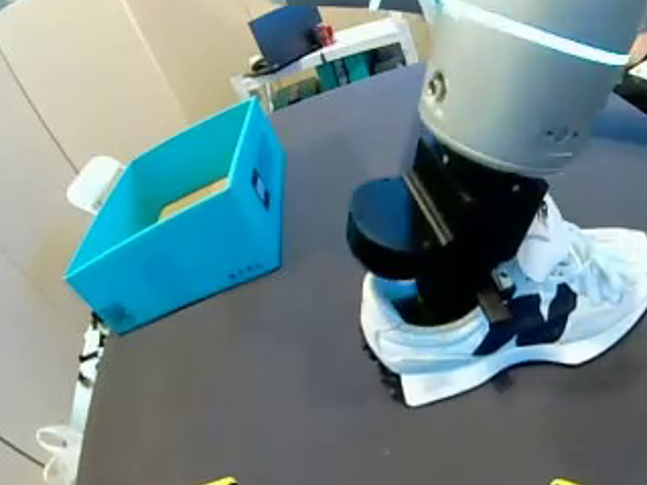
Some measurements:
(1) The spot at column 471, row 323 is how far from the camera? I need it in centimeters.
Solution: roughly 30.3 centimeters
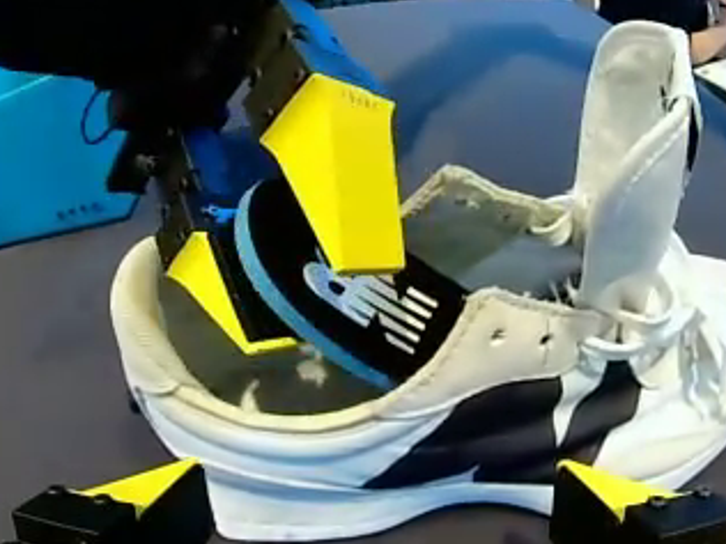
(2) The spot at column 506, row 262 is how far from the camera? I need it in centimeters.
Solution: roughly 16.9 centimeters
